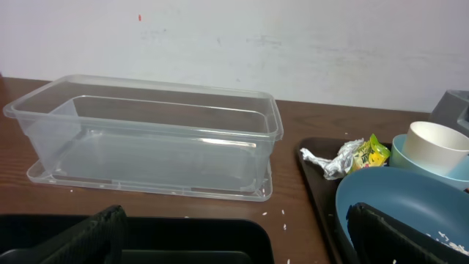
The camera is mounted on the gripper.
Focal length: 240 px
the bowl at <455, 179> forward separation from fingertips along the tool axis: 18.5 cm
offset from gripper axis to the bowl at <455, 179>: Right by 29.3 cm, then down by 12.3 cm
